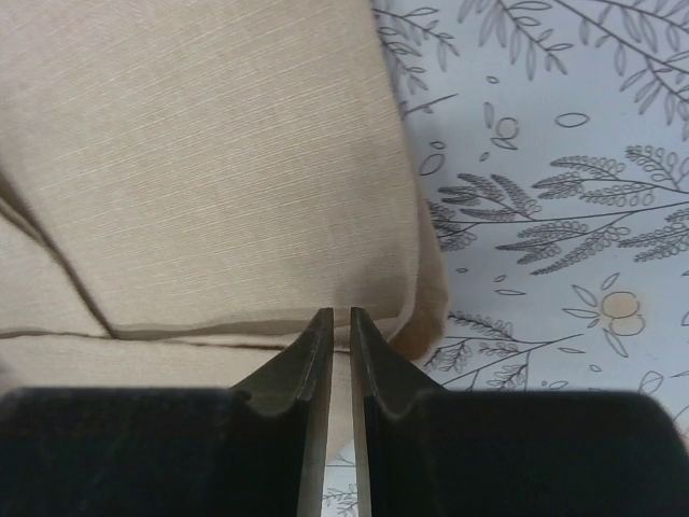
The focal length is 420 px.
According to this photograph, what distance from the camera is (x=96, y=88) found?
146 mm

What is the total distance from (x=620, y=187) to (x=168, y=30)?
0.143 meters

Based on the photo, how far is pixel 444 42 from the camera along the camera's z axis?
4.49 inches

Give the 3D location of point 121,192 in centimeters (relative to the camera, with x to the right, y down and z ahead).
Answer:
(-8.7, -2.7, 16.3)

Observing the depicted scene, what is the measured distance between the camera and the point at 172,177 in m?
0.154

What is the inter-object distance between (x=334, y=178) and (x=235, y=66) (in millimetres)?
46

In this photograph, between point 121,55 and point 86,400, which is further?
point 121,55

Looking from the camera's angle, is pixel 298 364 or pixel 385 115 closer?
pixel 298 364

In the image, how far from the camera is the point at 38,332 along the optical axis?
21.6cm

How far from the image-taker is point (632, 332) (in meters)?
0.137

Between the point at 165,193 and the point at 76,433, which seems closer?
the point at 76,433

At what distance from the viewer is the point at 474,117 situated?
120mm

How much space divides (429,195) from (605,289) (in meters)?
0.063

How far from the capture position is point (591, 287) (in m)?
0.134

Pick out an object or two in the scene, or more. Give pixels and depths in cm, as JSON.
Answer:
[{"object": "napkin", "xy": [205, 163], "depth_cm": 14.8}]

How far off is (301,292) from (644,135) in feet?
0.387

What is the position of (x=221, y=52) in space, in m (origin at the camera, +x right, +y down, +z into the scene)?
(-0.038, -0.065, 0.130)

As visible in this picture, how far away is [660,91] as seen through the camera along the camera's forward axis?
0.106 m
